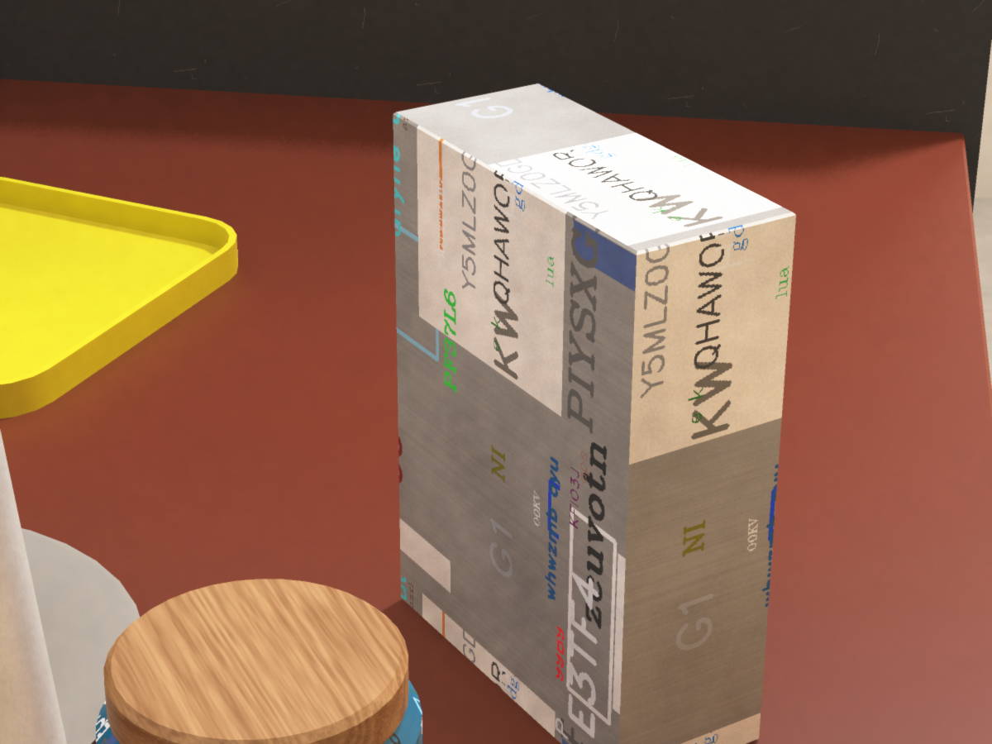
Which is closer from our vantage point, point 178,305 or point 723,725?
point 723,725

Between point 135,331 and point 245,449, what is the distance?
12.3 cm

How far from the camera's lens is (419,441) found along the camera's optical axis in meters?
0.80

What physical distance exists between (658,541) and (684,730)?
0.262ft

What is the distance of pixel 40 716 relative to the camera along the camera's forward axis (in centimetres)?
35.1

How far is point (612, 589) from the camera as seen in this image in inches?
27.59

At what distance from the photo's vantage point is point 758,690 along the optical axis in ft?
2.46

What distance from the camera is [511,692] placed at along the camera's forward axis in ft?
2.56

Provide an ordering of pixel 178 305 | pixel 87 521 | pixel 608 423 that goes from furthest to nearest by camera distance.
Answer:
pixel 178 305
pixel 87 521
pixel 608 423

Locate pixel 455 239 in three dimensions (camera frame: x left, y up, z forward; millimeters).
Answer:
(14, 45, 736)

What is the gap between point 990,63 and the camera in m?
3.61

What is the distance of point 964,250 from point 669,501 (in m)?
0.51

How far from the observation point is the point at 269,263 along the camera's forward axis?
113.2 centimetres

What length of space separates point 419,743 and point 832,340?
52.9 cm

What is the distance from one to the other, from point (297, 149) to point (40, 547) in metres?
0.49

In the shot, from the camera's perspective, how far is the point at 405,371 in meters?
0.79

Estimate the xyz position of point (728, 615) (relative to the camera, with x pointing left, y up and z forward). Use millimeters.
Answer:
(-77, -81, 726)

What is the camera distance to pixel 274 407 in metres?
0.98

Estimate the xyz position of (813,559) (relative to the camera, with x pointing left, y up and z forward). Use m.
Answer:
(-0.126, -0.075, 0.869)

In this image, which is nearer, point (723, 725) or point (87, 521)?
point (723, 725)

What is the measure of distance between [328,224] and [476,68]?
211 mm

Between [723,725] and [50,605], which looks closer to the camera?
[723,725]

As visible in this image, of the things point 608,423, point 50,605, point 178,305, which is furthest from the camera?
point 178,305
